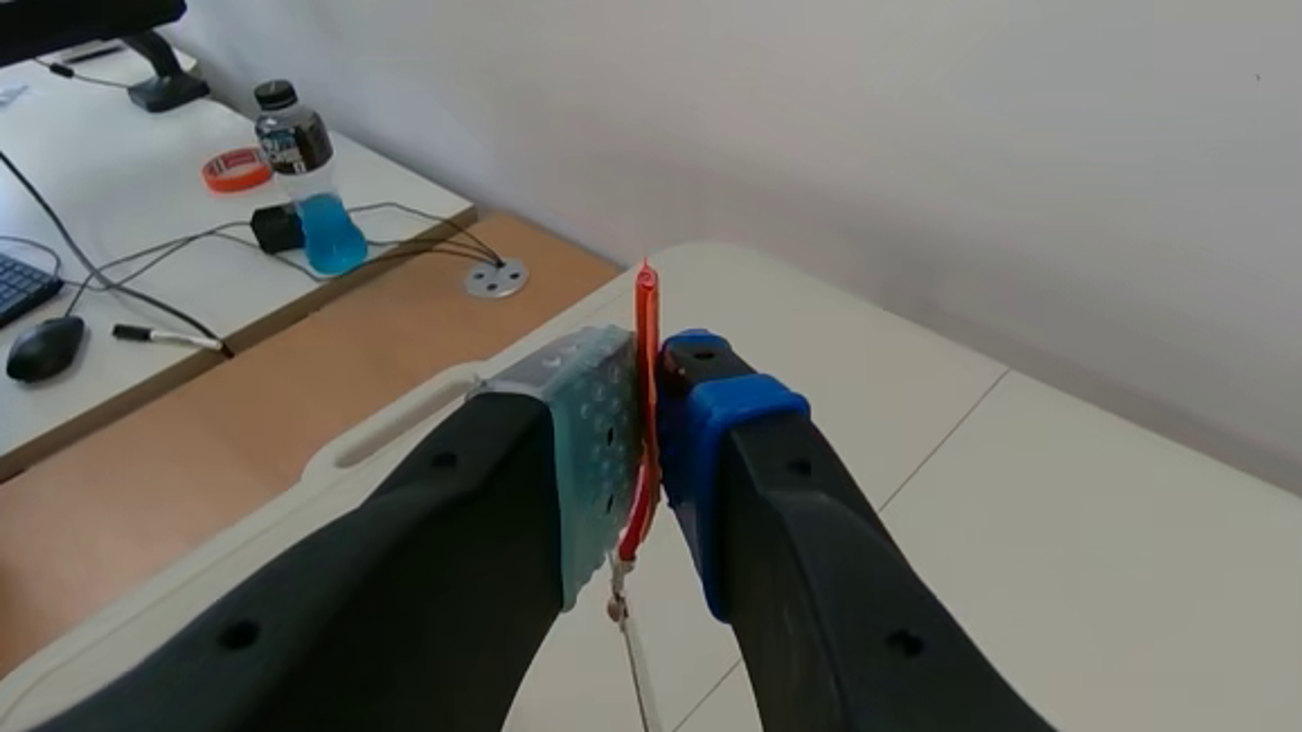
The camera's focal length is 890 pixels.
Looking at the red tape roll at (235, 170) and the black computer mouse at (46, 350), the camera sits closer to the black computer mouse.
